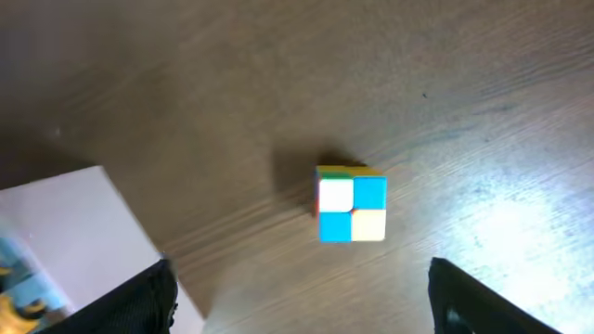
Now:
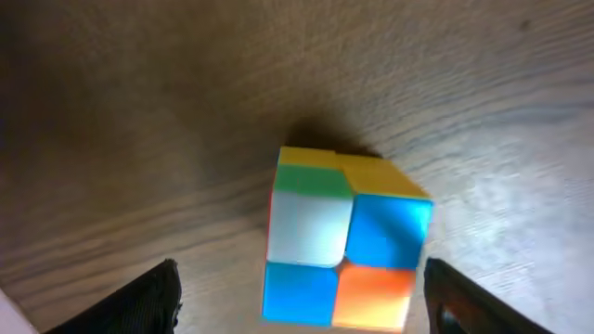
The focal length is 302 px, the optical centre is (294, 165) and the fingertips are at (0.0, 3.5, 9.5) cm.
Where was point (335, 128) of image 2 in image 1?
[342, 153]
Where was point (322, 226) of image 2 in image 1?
[341, 193]
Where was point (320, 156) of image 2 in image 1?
[337, 167]
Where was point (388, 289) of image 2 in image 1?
[373, 219]
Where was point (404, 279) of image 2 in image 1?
[379, 213]
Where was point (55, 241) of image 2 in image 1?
[201, 230]
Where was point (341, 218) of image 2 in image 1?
[349, 188]
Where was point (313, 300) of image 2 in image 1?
[342, 228]
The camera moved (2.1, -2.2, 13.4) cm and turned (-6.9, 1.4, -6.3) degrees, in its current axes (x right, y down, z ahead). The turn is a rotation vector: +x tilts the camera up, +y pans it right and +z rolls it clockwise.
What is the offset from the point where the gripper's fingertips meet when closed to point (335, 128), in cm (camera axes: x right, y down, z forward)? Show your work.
Same point in image 1: (342, 153)
Lens distortion: small
Without the rotation = (342, 153) rotated by (6.9, -1.4, 6.3) degrees = (338, 121)
Disparity in y = 121 - 128 = -7 px, too small to triangulate
Depth ≈ 13.5 cm
Right of the camera = (x - centre x) × depth / focal length = (335 - 294) × 13.5 / 302 = 1.8 cm
Down from the camera = (y - centre y) × depth / focal length = (128 - 165) × 13.5 / 302 = -1.7 cm
From the fingertips = (right, down, depth) - fingertips = (1.8, -1.7, 13.5) - (0.0, 3.5, 9.5) = (1.8, -5.2, 4.0) cm
Would closing now pinch that exact spot? no
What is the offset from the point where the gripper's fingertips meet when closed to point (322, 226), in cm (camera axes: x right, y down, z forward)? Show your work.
Same point in image 1: (341, 193)
Lens distortion: small
Without the rotation = (341, 193) rotated by (6.9, -1.4, 6.3) degrees = (332, 161)
Disparity in y = 161 - 226 = -65 px
Pixels from centre = 161 - 165 = -4 px
Depth = (focal length × move down - pixels from centre × move ahead) / disparity = (302 × (-2.2) - (-4) × 13.4) / (-65) = (-664.4 - (-53.6)) / (-65) = -610.8 / (-65) = 9.4 cm
Right of the camera = (x - centre x) × depth / focal length = (322 - 294) × 9.4 / 302 = 0.9 cm
Down from the camera = (y - centre y) × depth / focal length = (226 - 165) × 9.4 / 302 = 1.9 cm
From the fingertips = (right, down, depth) - fingertips = (0.9, 1.9, 9.4) - (0.0, 3.5, 9.5) = (0.9, -1.6, -0.1) cm
Would closing now pinch that exact spot? maybe
